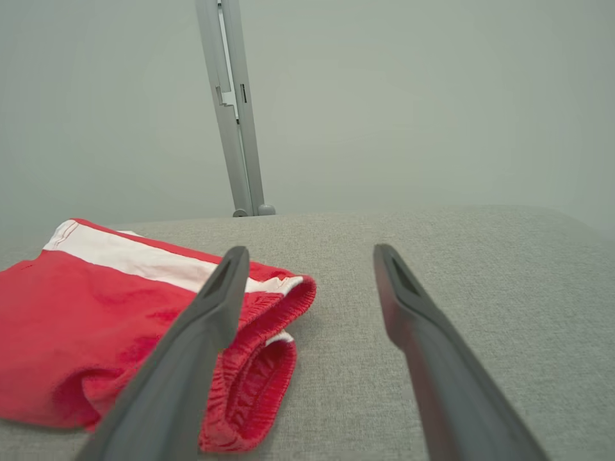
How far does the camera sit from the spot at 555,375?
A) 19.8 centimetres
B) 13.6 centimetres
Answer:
A) 19.8 centimetres
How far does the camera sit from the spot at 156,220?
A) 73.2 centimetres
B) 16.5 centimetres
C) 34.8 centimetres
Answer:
A) 73.2 centimetres
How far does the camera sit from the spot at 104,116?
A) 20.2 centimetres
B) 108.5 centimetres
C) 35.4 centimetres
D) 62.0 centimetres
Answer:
D) 62.0 centimetres
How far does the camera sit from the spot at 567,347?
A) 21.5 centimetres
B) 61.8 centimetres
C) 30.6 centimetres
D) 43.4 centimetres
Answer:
A) 21.5 centimetres
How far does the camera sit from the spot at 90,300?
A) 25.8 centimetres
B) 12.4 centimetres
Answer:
A) 25.8 centimetres
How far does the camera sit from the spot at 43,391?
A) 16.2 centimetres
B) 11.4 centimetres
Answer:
A) 16.2 centimetres
